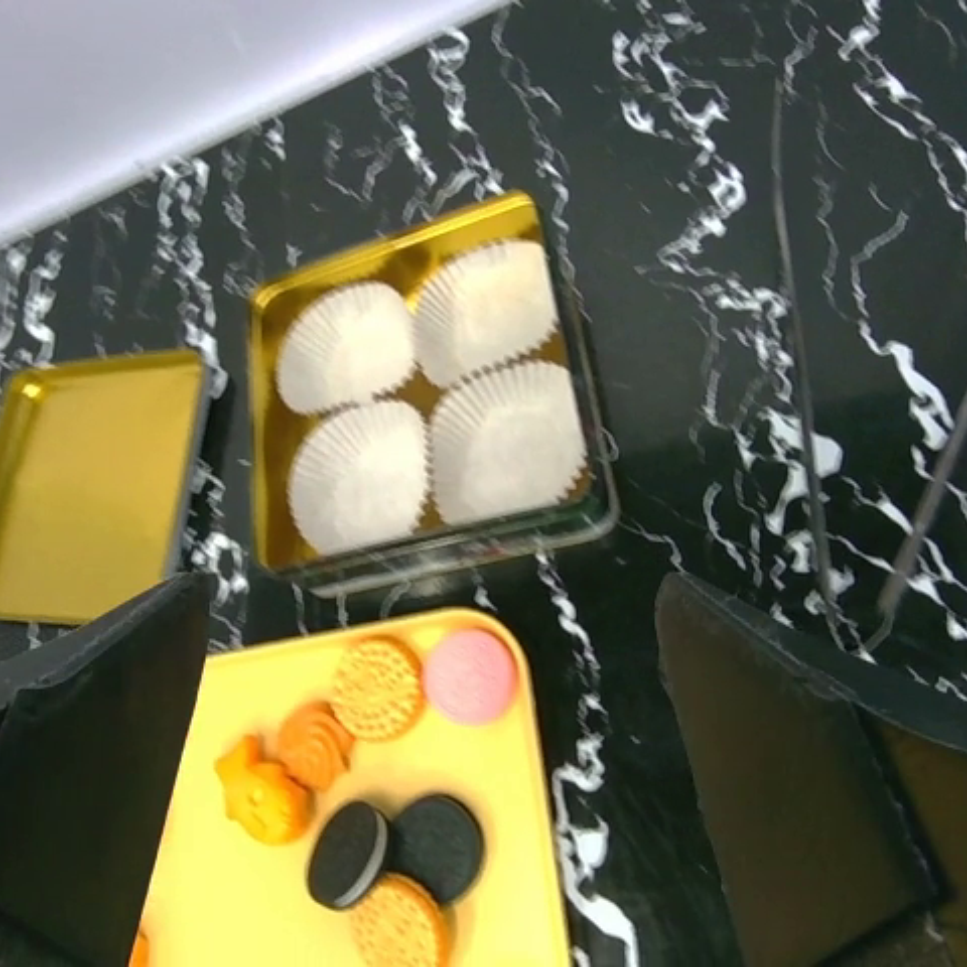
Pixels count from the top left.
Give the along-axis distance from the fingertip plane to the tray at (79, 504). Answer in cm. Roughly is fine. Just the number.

24

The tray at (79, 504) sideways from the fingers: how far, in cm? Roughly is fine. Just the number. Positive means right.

-23

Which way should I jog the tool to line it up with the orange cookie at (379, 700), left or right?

left

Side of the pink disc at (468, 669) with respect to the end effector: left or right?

right

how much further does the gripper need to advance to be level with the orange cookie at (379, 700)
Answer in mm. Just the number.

86

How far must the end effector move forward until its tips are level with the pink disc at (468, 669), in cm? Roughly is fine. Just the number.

9

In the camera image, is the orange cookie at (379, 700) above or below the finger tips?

below

